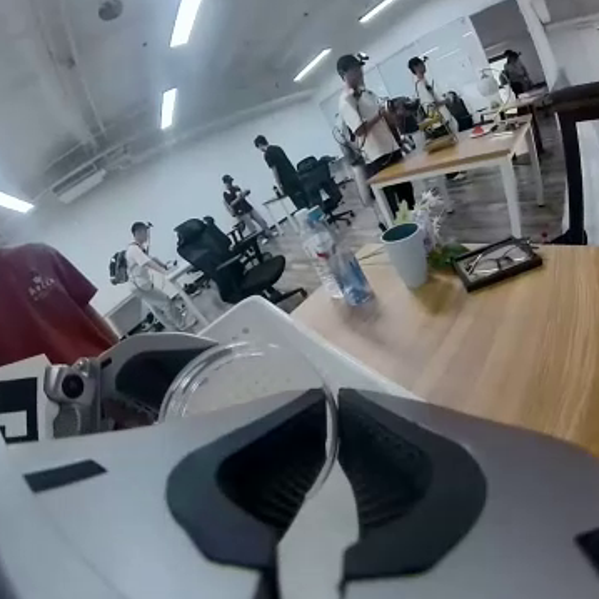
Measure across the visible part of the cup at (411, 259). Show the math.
True size ≈ 12.7 cm
Opposite edges: (397, 226), (421, 283)
Size in the image = sqrt((421 - 397)^2 + (283 - 226)^2) = 62 px
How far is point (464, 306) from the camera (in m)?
0.406
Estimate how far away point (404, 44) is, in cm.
366.2
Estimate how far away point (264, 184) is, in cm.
494.9
